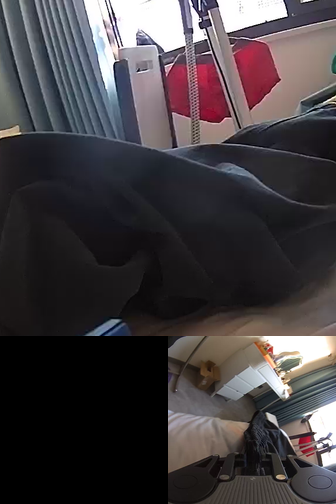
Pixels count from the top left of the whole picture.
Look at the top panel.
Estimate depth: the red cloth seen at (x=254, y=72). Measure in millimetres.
About 1386 mm

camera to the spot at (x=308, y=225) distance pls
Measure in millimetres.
About 333 mm

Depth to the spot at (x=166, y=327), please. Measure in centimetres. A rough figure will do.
About 33 cm

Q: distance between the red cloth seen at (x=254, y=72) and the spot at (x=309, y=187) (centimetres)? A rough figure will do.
About 110 cm

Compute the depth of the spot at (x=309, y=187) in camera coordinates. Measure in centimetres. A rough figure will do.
About 35 cm

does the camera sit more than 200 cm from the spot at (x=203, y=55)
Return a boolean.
False

